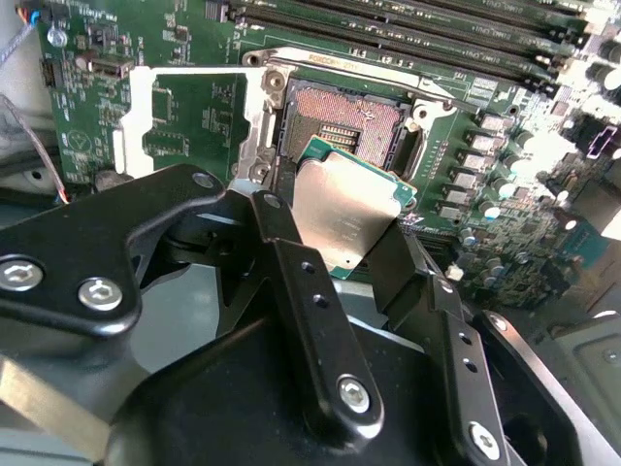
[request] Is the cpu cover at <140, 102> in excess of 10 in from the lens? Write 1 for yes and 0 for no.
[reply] 0
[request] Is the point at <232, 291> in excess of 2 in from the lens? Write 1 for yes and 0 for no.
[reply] 1
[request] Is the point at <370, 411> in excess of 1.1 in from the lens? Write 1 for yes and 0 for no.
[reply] 1
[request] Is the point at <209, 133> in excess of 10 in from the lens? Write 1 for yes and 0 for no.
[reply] 0
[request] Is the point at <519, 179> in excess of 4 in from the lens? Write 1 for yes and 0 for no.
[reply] 1
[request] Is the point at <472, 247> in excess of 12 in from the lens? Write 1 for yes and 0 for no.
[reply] 0
